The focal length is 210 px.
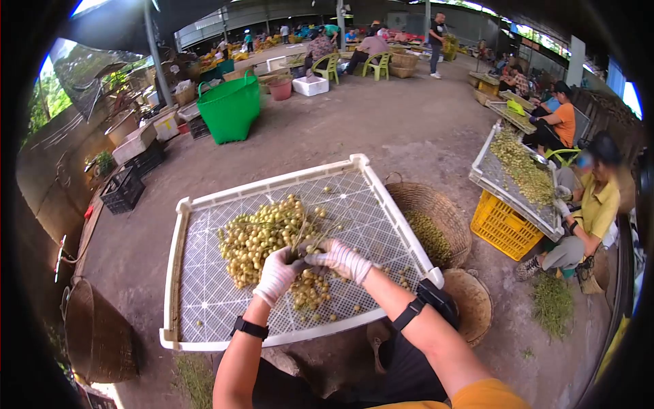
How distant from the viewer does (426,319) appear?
29.1 centimetres

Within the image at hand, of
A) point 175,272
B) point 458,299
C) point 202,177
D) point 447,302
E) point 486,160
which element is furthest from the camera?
point 202,177

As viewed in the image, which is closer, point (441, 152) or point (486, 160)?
point (486, 160)

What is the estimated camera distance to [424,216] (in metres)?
1.004

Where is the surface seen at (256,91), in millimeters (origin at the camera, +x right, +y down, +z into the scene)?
(-653, -941, 1531)

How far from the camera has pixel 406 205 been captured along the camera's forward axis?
1040 millimetres

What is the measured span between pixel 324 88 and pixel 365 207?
2.094 m

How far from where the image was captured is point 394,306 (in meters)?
0.335

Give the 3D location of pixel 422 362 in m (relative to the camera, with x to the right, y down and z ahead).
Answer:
(0.186, 0.334, 0.309)

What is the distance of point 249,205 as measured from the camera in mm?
731

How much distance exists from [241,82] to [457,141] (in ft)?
6.260

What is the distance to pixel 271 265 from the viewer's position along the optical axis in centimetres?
37.1

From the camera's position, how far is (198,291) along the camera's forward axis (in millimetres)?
497

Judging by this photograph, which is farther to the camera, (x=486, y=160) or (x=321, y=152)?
(x=321, y=152)

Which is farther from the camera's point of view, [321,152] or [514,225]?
[321,152]

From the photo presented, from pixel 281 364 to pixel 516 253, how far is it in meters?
1.248

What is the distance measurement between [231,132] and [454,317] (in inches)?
70.53

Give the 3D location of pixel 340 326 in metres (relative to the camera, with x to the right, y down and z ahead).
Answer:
(0.018, 0.293, 0.431)

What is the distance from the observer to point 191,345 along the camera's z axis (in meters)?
0.358

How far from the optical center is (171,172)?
4.756 ft

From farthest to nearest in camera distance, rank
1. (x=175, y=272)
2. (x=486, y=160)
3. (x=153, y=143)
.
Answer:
(x=153, y=143), (x=486, y=160), (x=175, y=272)

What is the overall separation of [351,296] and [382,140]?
4.220 ft

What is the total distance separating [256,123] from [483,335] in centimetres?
221.9
